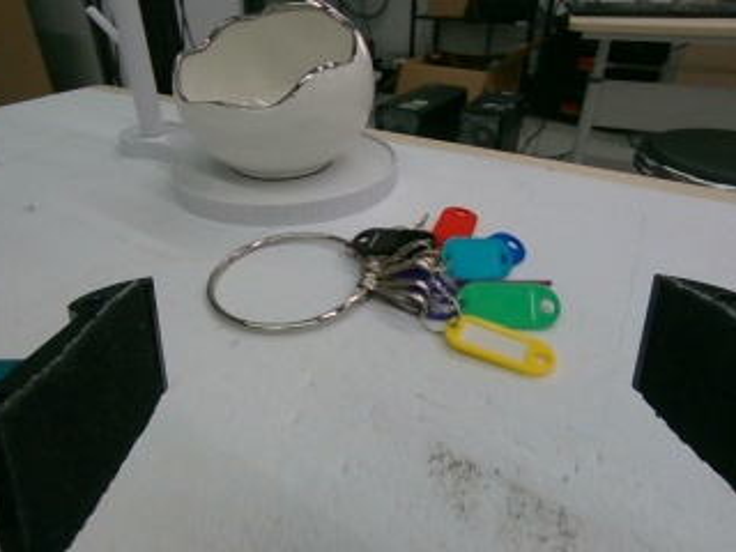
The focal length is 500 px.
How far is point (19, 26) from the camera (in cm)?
157.9
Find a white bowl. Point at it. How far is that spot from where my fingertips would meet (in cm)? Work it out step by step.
Where the fingertips would meet: at (384, 304), depth: about 11.2 cm
White bowl: at (251, 72), depth: about 37.4 cm
Forward = object depth - fingertip depth = 37.4 - 11.2 = 26.2 cm
Right of the fingertips: about -7.8 cm
Down from the fingertips: about -15.9 cm
Straight-line distance = sqrt(forward^2 + right^2 + down^2) = sqrt(26.2^2 + (-7.8)^2 + (-15.9)^2) = 31.6 cm
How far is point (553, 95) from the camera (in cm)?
244.2
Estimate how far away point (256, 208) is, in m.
0.310
